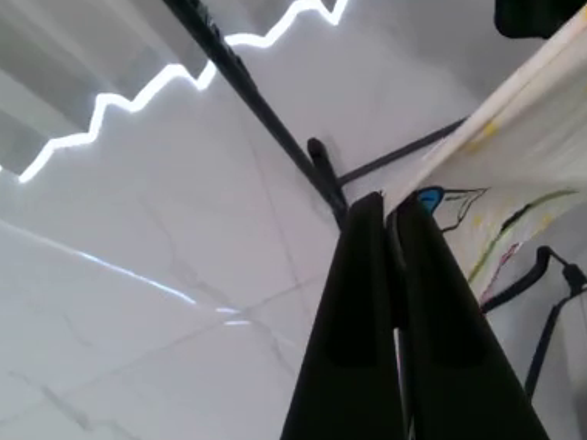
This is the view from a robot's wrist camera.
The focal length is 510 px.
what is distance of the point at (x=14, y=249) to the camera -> 1356 millimeters
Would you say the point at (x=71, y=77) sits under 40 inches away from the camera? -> Nope
